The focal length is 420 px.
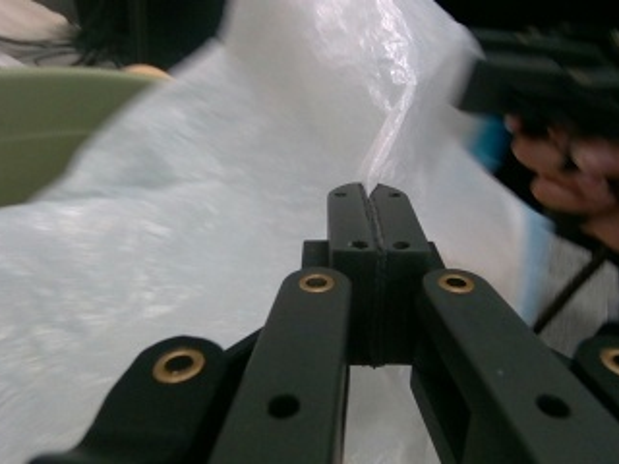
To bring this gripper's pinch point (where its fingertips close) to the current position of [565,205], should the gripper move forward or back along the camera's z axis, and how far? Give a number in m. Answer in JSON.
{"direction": "forward", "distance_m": 0.119}

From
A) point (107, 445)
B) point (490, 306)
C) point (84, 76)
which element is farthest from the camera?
point (84, 76)

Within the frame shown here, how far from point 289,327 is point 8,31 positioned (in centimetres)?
230.3

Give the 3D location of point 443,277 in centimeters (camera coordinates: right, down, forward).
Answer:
(2.5, 0.9, 7.8)

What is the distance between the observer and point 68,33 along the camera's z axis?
1.902 meters

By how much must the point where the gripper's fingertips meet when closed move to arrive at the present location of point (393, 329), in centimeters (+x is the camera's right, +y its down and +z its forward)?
(0.6, 2.5, -1.9)

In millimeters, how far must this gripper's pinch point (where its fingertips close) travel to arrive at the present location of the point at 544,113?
128

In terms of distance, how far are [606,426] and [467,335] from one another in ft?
0.068

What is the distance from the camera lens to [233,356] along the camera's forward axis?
0.065 meters

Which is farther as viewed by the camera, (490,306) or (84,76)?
(84,76)

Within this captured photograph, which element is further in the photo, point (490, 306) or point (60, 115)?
point (60, 115)

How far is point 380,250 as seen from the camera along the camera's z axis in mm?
85

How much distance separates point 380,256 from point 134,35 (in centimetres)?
167.7

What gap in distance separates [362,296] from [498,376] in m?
0.036

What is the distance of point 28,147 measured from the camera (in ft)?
0.691

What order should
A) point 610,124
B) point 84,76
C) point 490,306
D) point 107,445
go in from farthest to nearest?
point 84,76 > point 610,124 > point 490,306 > point 107,445

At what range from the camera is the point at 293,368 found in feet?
0.183

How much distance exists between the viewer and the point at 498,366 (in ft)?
0.179

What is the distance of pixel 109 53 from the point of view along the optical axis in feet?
5.569

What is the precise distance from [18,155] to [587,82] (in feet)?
0.851

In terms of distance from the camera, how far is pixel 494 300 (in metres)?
0.070

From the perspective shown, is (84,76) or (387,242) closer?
(387,242)

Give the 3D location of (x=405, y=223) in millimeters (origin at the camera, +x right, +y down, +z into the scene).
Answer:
(22, -2, 96)

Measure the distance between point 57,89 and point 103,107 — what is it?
2.0 cm

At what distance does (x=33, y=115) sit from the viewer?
0.674ft

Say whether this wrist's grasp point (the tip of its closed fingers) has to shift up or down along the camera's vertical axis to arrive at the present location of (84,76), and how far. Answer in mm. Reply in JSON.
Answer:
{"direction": "up", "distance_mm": 70}

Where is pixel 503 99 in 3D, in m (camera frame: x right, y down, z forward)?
(0.089, -0.061, 0.186)
